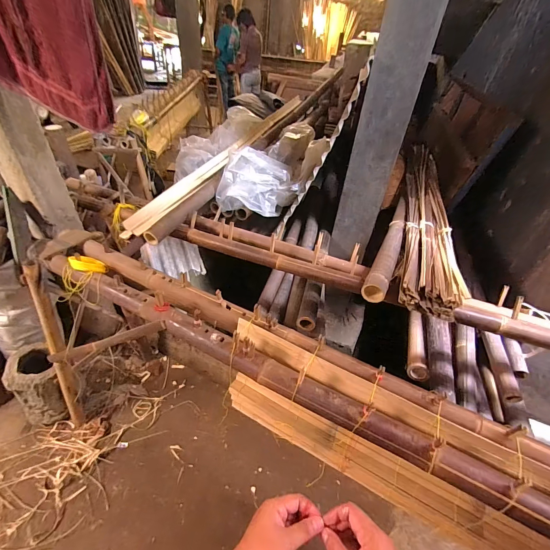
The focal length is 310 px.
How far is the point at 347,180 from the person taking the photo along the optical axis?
1.533 meters

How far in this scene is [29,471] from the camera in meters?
1.321

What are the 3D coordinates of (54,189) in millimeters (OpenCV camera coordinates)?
(-913, -352, 1290)

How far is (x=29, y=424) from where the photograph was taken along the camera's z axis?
1.447 metres

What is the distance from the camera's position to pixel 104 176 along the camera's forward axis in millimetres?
2044

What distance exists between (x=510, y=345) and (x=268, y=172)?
1.329 meters

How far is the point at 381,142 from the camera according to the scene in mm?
1359

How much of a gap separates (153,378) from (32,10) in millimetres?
1569

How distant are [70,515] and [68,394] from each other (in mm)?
459

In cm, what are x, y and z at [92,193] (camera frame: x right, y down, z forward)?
(-88.3, -39.4, 150.8)

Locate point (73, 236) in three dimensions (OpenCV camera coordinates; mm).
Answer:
(-787, -149, 1217)

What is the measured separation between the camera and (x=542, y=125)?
1429mm

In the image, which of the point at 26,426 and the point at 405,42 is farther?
the point at 26,426

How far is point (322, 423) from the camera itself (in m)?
0.942

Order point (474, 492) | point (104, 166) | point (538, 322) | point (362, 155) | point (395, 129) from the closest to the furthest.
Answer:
point (474, 492) → point (538, 322) → point (395, 129) → point (362, 155) → point (104, 166)

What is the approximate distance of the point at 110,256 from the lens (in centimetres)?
109.1

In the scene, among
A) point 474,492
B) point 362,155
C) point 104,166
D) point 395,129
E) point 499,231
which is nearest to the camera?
point 474,492

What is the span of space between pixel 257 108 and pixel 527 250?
6.138ft

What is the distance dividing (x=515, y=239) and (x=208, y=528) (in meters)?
1.866

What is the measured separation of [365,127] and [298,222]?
659mm

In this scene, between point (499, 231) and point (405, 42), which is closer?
point (405, 42)

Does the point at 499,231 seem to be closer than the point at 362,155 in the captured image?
No

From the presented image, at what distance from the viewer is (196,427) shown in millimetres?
1547
